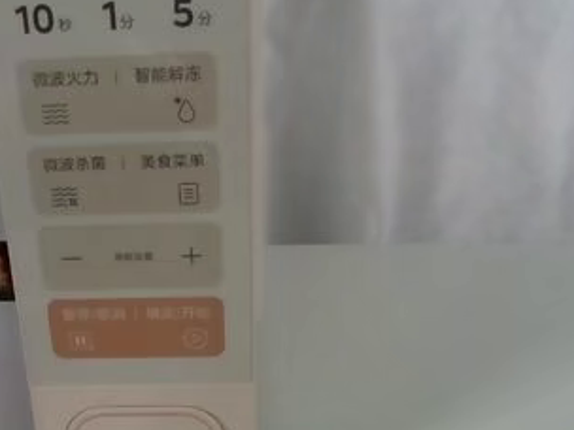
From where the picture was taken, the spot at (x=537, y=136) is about 602 millimeters away.
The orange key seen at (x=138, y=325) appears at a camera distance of 245 millimeters.
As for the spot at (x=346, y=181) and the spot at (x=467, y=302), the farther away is the spot at (x=346, y=181).
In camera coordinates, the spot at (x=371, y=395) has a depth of 366 millimeters.
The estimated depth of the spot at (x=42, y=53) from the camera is 210 millimeters.
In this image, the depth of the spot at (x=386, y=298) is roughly 455 millimeters.
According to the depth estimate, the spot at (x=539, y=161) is 610 millimeters from the camera.
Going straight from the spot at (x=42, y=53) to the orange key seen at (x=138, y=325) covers 94 millimeters.
